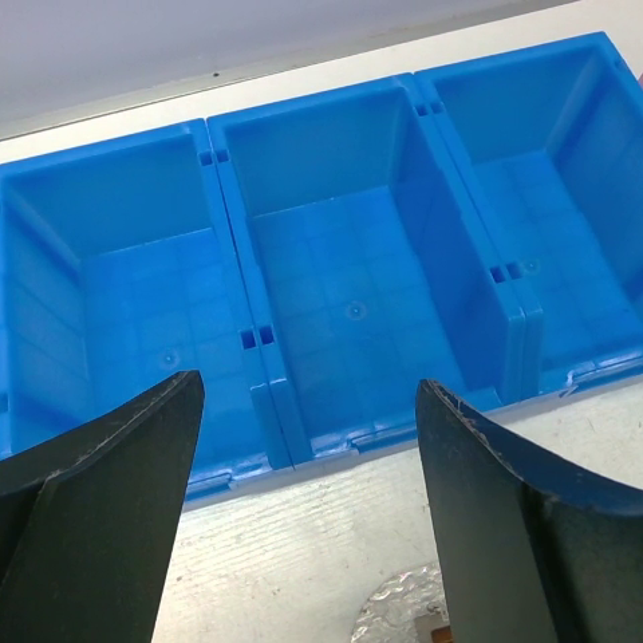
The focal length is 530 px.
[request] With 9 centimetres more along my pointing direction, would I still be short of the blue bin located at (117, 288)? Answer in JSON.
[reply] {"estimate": true}
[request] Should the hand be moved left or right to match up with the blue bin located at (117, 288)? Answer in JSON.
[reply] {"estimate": "left"}
